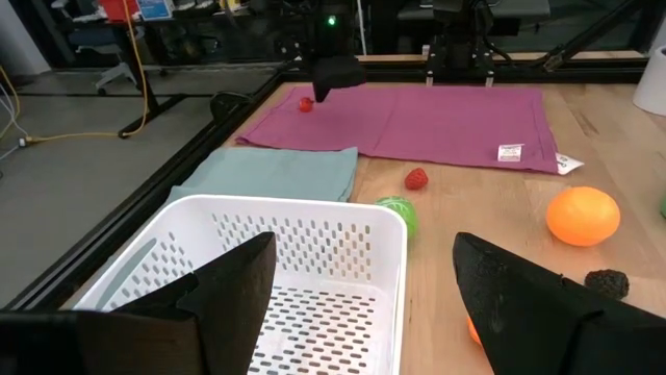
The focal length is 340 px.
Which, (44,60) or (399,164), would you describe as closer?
(399,164)

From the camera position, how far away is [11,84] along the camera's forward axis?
3.651 m

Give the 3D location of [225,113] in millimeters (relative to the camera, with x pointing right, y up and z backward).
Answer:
(-202, 142, -613)

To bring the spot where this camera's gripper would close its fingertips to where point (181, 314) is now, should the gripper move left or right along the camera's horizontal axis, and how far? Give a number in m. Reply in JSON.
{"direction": "left", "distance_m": 0.037}

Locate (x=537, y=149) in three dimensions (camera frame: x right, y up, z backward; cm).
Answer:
(26.0, 5.3, -43.2)

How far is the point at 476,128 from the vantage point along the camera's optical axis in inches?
19.36

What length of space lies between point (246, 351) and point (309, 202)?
7.21 inches

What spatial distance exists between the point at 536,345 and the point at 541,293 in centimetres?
1.1

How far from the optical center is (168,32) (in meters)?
3.486

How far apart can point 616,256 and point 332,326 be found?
0.260m

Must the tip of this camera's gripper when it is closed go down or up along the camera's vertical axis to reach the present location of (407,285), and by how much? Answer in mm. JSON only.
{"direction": "down", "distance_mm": 65}

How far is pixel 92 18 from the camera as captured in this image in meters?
2.254

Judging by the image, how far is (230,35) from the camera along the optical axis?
3458 mm

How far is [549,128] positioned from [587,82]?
0.201 metres

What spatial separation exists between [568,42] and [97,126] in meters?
3.234

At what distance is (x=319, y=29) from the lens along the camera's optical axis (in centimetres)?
44.8

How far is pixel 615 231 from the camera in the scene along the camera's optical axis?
32.1 centimetres

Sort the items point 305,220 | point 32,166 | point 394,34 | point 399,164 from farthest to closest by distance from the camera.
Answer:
point 32,166
point 394,34
point 399,164
point 305,220

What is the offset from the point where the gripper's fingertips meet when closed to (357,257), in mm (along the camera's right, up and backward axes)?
(8, -37, -171)

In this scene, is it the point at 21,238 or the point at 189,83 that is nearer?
the point at 21,238

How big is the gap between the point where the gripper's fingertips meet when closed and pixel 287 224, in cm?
17.5

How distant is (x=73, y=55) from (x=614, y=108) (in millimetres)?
4923

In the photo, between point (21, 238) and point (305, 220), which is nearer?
point (305, 220)

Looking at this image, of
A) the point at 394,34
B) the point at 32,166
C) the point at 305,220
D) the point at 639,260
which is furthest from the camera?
the point at 32,166

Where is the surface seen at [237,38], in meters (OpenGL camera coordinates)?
(-1.015, 1.574, -3.453)

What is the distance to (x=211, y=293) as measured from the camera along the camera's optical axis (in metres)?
0.066

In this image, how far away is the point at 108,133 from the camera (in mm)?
2604
